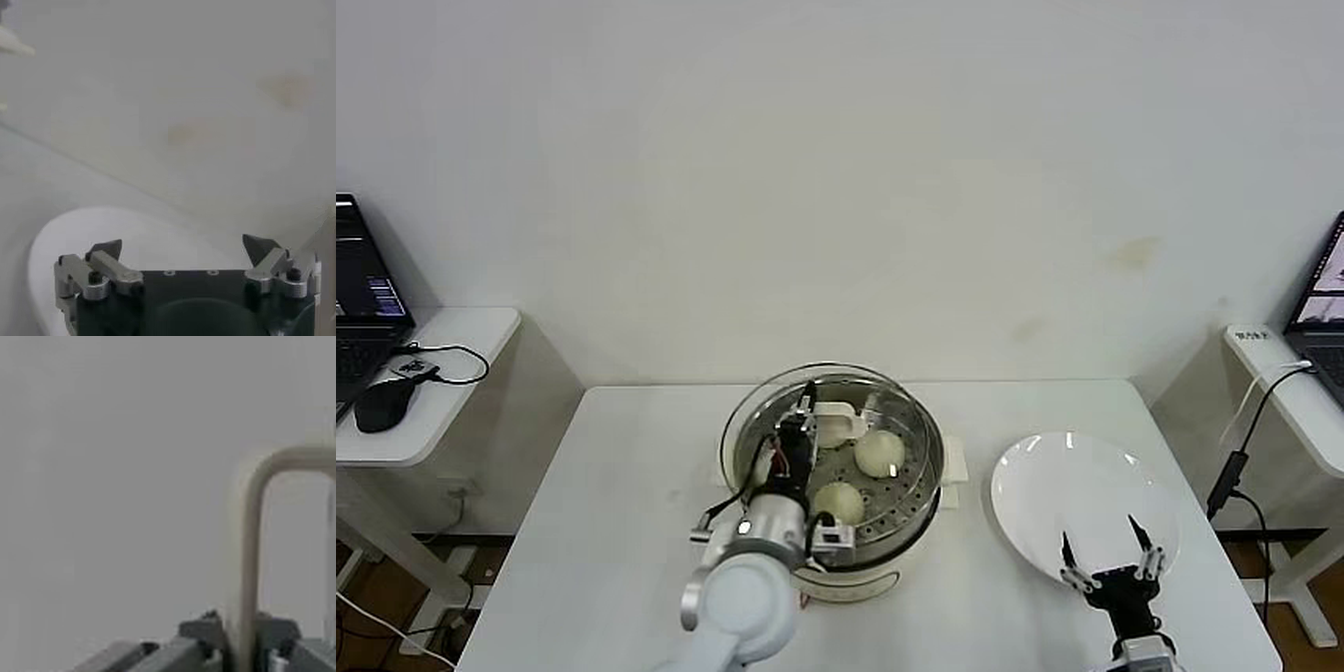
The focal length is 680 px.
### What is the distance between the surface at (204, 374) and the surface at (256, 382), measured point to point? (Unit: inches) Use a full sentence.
The real-world distance between the surface at (204, 374) and the surface at (256, 382) is approximately 1.7 inches.

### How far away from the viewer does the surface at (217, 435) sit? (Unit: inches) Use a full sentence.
In this image, the depth of the surface at (217, 435) is roughly 21.7 inches.

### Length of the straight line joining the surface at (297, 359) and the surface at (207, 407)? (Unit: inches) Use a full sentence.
The distance of the surface at (297, 359) from the surface at (207, 407) is about 3.3 inches.

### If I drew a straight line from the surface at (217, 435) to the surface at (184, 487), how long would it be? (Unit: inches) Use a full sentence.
In the real scene, the surface at (217, 435) and the surface at (184, 487) are separated by 2.0 inches, point to point.

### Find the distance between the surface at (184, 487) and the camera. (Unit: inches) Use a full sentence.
Seen from the camera, the surface at (184, 487) lies at a depth of 21.8 inches.

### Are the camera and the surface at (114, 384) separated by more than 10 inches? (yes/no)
yes

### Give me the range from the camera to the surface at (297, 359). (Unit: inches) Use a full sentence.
The camera sees the surface at (297, 359) at a depth of 21.6 inches.

